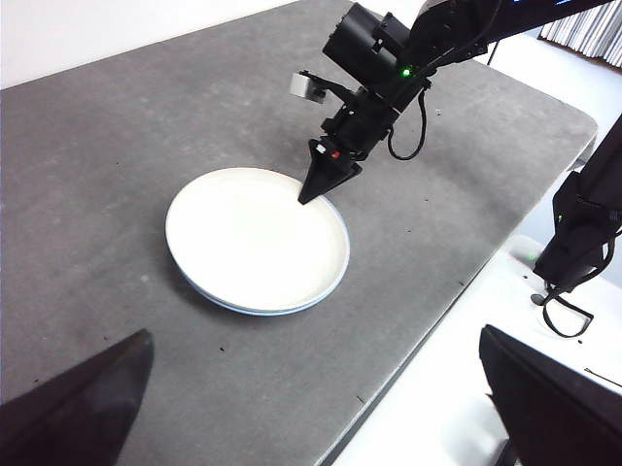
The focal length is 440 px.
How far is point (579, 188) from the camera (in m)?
0.529
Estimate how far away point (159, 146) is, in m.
0.701
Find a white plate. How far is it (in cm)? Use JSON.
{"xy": [254, 238], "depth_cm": 55.2}
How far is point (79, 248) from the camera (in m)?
0.551
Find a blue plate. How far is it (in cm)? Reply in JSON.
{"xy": [228, 304], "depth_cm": 48.0}
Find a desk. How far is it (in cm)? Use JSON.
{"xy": [98, 146], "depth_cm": 68.3}
